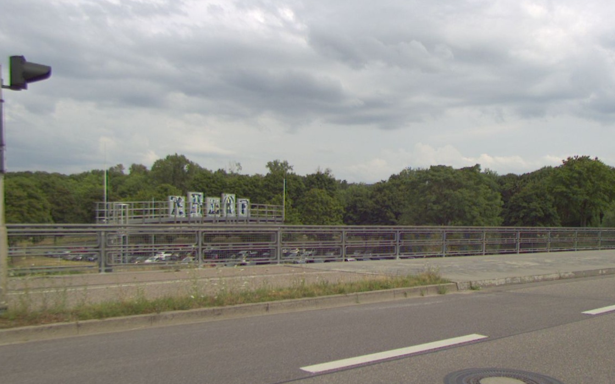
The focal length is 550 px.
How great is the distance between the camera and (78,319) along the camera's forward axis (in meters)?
7.75

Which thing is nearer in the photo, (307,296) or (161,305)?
(161,305)

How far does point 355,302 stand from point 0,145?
6224mm

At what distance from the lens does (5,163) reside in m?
8.14

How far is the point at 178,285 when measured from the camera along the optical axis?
421 inches

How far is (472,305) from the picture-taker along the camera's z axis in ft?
32.1

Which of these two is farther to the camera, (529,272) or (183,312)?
(529,272)

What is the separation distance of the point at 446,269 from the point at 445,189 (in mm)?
66448

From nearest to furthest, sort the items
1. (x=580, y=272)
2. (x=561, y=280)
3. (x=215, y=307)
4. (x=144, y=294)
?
(x=215, y=307), (x=144, y=294), (x=561, y=280), (x=580, y=272)

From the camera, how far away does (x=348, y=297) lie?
10.4 m

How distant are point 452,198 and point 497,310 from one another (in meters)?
71.5

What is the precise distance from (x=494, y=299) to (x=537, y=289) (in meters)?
1.99

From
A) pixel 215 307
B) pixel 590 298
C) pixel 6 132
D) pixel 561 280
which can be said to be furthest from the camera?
pixel 561 280

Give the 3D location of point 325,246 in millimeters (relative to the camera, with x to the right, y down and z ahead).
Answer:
(540, 1543, 15700)

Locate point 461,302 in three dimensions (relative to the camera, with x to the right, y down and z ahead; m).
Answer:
(2.95, 2.04, 10.12)

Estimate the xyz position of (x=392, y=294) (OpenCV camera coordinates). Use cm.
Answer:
(175, 202, 1102)

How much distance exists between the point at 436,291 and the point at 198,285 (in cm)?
530

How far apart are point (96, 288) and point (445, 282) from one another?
7.13 metres

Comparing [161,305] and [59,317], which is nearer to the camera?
[59,317]

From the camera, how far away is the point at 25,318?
7.57 m

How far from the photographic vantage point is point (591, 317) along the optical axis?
8.49 meters

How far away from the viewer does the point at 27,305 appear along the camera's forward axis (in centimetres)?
776

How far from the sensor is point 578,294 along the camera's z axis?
1100 centimetres
